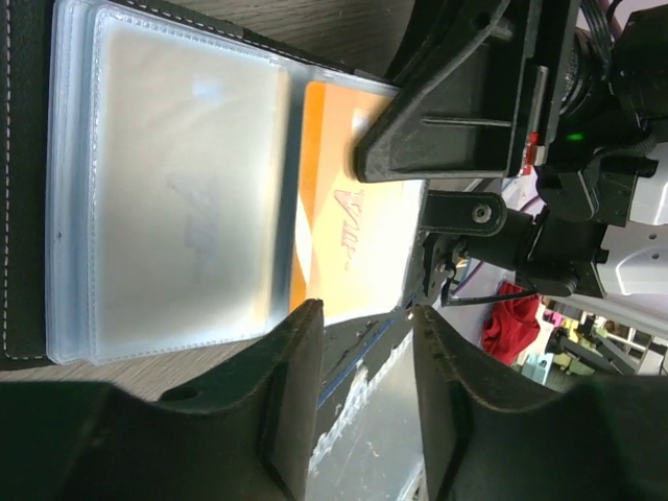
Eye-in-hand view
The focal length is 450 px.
Question: Can you see if the card holder near 27,167 is left of the fingertips?
A: No B: Yes
Answer: B

Question: gripper pushed 2 cm where it points... still short of the orange credit card near 356,218?
A: Yes B: No
Answer: A

